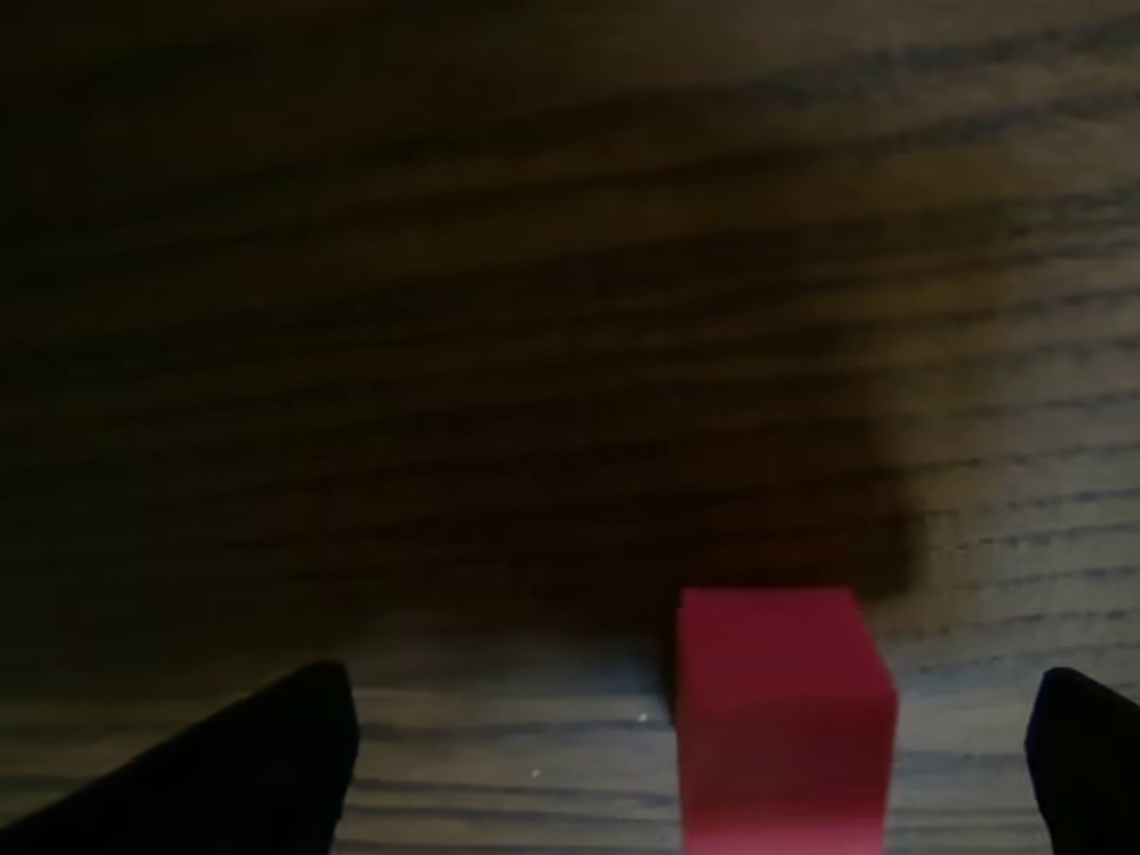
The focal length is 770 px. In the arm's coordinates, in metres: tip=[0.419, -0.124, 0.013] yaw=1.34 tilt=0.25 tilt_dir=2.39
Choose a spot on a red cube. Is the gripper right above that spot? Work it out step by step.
Red cube: at (782, 713)
Going straight down, the gripper lands at: (683, 714)
Gap right in the picture ~ 0.011 m
Gap up in the picture ~ 0.004 m
Picture right, in the arm's axes = (cos(yaw), sin(yaw)) = (cos(1.34), sin(1.34)) = (0.229, 0.973)
Picture up, in the arm's axes = (-sin(yaw), cos(yaw)) = (-0.973, 0.229)
Move = gap right * picture right + gap up * picture up = 0.011 * (0.229, 0.973) + 0.004 * (-0.973, 0.229) = (-0.001, 0.012) m
New position = tip + move = (0.419, -0.124) + (-0.001, 0.012) = (0.418, -0.112) m
Distance to move = sqrt((-0.001)**2 + 0.012**2) = 0.012 m
Lined up (within 0.02 m)? 0.012 < 0.02, so yes
